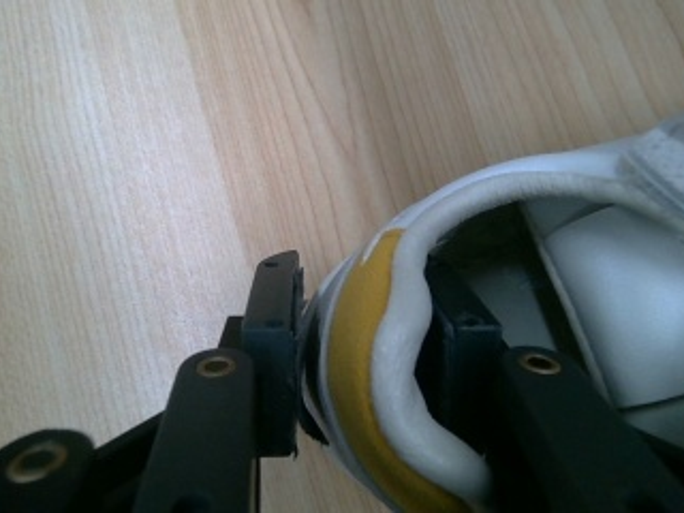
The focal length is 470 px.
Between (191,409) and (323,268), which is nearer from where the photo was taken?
(191,409)

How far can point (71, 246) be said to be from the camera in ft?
0.42

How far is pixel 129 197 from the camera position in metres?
0.13

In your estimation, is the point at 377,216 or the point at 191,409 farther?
the point at 377,216

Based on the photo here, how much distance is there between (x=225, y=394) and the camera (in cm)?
6.3

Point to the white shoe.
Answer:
(610,278)

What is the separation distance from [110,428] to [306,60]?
0.12 m

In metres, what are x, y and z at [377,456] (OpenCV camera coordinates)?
(0.005, 0.030, 0.071)

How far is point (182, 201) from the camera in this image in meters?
0.13

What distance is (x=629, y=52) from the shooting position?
0.487ft

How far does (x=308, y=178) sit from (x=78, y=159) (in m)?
0.07

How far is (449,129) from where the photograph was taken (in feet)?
0.46

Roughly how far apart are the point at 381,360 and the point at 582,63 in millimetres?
127

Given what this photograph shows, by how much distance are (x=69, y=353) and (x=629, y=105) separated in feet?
0.59

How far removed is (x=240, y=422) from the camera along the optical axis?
58 mm

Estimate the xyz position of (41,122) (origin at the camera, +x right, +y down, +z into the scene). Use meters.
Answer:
(-0.091, -0.040, 0.134)

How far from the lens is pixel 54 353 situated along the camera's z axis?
12.5 centimetres
